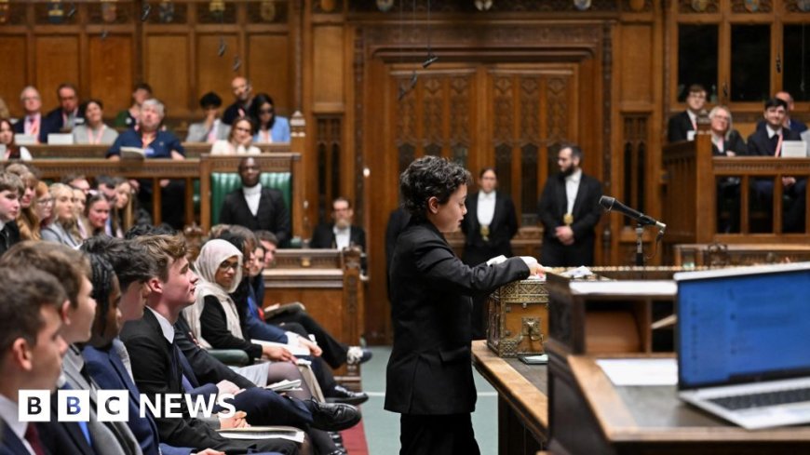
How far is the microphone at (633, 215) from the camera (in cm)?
464.5
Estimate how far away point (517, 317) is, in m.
4.598
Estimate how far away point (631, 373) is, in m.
2.762
